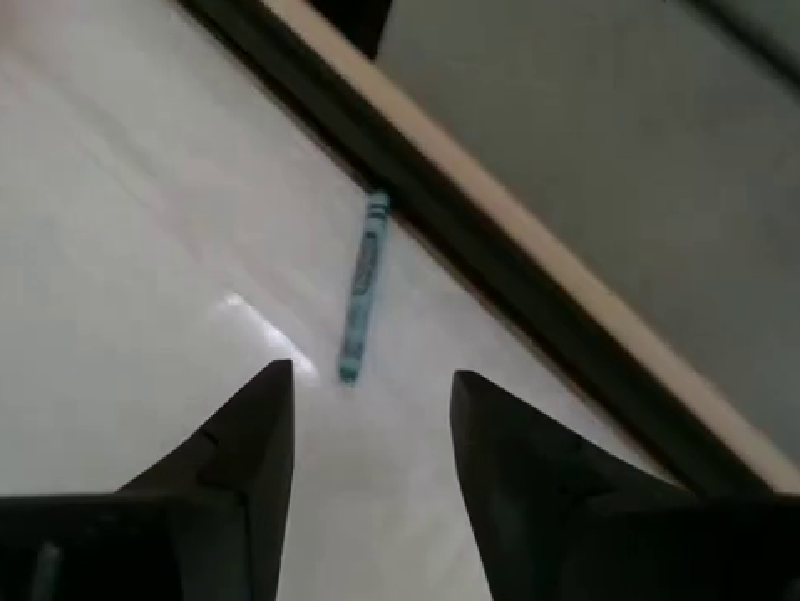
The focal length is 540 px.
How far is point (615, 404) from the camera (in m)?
0.234
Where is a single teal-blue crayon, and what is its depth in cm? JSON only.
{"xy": [358, 308], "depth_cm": 25.2}
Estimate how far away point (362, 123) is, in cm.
26.2
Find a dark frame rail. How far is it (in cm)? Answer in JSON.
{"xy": [454, 216], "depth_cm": 25.0}
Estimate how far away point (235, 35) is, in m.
0.282
